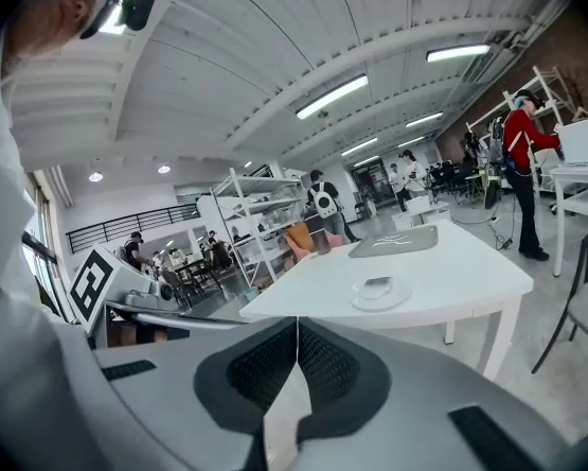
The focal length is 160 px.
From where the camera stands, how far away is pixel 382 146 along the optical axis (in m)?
4.981

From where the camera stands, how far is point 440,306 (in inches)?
8.61

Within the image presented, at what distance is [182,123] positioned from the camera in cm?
180.5

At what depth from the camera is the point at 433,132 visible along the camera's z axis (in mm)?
4083

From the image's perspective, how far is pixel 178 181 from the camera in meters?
6.748

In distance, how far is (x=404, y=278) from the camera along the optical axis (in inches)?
14.15

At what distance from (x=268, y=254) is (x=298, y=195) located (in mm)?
1584

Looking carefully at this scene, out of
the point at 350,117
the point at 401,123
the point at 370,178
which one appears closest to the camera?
the point at 350,117

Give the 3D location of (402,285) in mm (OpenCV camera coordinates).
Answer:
(257, 120, 326)

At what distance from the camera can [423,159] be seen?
4.648 m

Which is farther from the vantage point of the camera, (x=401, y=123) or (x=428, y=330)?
(x=401, y=123)

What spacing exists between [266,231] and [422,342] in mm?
2114

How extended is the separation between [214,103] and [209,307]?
302.2 centimetres

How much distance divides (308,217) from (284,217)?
7.113 ft

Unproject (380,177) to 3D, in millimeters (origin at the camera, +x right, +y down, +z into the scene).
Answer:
(3197, -2154, 5291)

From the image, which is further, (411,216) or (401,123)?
(401,123)

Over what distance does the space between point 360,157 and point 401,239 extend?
5903 mm

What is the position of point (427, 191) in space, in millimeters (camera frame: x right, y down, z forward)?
(2499, -841, 2418)

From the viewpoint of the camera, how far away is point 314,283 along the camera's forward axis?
574 millimetres

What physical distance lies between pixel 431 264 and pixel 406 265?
0.249 ft

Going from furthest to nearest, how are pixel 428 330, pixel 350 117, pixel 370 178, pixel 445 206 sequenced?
pixel 370 178 → pixel 350 117 → pixel 445 206 → pixel 428 330

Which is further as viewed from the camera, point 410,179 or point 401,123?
point 401,123

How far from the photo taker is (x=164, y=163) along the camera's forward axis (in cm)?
507.1
